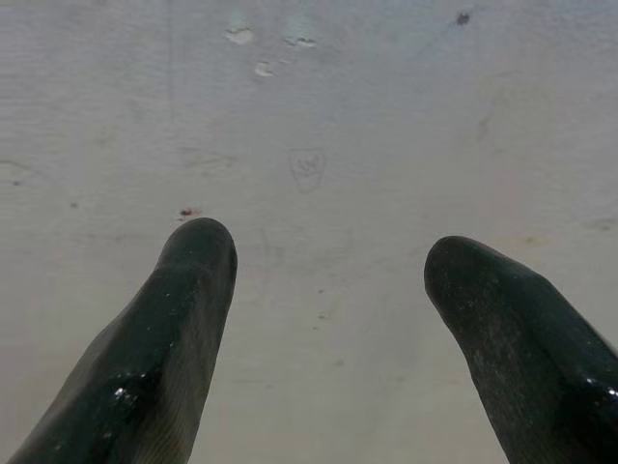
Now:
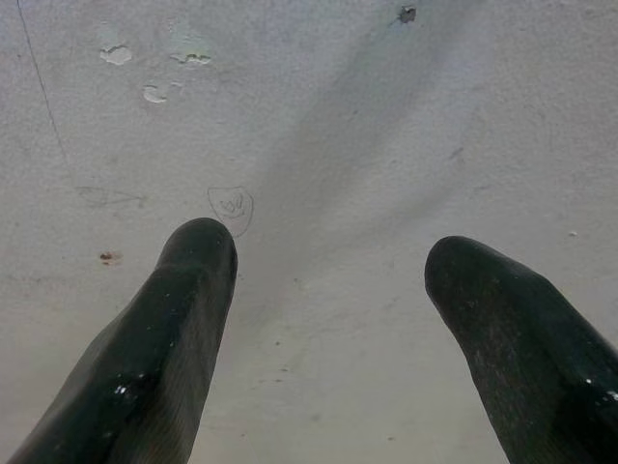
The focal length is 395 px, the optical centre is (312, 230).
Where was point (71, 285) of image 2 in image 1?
[147, 242]
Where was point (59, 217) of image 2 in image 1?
[152, 176]
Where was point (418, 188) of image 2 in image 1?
[453, 152]
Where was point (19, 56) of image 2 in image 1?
[158, 33]
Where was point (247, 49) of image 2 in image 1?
[345, 37]
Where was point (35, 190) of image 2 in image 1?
[137, 151]
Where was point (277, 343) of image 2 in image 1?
[321, 291]
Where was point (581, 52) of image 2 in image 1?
[574, 52]
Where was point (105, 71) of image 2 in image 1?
[228, 48]
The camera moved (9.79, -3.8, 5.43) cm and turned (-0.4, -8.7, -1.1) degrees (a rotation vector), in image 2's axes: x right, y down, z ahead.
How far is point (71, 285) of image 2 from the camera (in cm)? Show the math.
Match in image 1: (147, 242)
Lens distortion: small
Without the rotation = (147, 242) rotated by (0.4, 8.7, 1.1) degrees = (214, 236)
Parallax in x = 214 - 71 = 143 px
Pixels from centre = 214 - 312 = -98 px
Depth = (focal length × move right - pixels from centre × move ahead) / parallax = (395 × 9.79 - (-98) × 5.43) / 143 = (3867.05 - (-532.14)) / 143 = 4399.19 / 143 = 30.8 cm
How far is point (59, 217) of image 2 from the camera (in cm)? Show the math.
Match in image 1: (152, 176)
Lens distortion: small
Without the rotation = (152, 176) rotated by (0.4, 8.7, 1.1) degrees = (219, 173)
Parallax in x = 219 - 59 = 160 px
Pixels from centre = 219 - 312 = -93 px
Depth = (focal length × move right - pixels from centre × move ahead) / parallax = (395 × 9.79 - (-93) × 5.43) / 160 = (3867.05 - (-504.99)) / 160 = 4372.04 / 160 = 27.3 cm
